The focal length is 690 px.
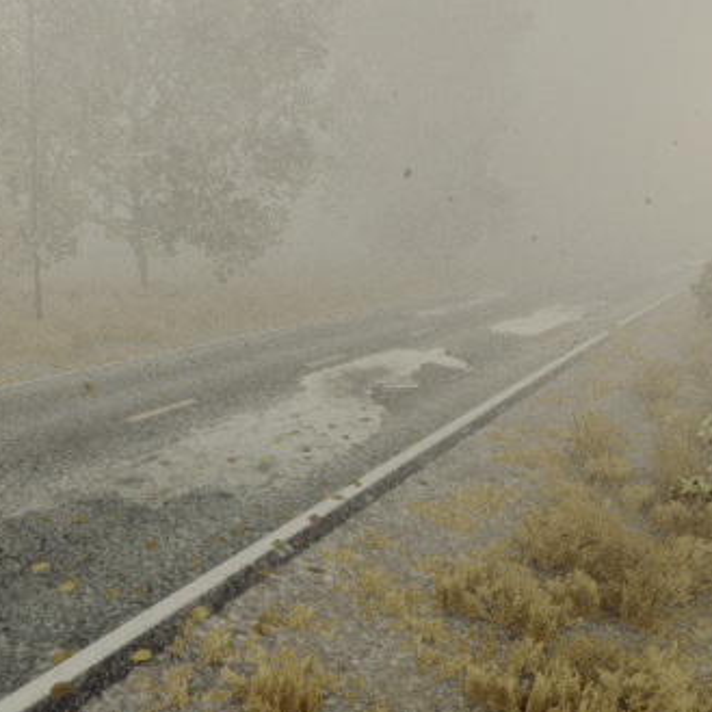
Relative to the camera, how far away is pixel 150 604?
196 inches

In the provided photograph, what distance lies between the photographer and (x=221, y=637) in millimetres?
4597

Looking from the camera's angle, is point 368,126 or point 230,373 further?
point 368,126

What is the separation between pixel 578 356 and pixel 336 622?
13.2 meters

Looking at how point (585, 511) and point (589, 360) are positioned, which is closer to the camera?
point (585, 511)

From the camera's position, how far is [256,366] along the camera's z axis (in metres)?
13.6

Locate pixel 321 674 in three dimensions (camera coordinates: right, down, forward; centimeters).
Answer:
(-23, 216, 447)

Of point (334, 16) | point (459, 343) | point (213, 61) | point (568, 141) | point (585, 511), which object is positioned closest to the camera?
point (585, 511)

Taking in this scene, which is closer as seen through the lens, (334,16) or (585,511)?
(585,511)

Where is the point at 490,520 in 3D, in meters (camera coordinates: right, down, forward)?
(1.40, 1.81, 7.64)

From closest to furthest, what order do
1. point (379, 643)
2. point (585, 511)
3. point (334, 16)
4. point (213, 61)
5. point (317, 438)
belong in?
1. point (379, 643)
2. point (585, 511)
3. point (317, 438)
4. point (213, 61)
5. point (334, 16)

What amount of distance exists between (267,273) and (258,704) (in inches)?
1281

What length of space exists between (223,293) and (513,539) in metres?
22.3

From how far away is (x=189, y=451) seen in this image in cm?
839

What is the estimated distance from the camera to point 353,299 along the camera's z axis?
2883 cm

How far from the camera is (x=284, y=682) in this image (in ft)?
13.3

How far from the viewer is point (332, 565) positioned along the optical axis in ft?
20.4

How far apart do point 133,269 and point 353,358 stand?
2608 centimetres

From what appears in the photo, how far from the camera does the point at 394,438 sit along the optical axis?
977 cm
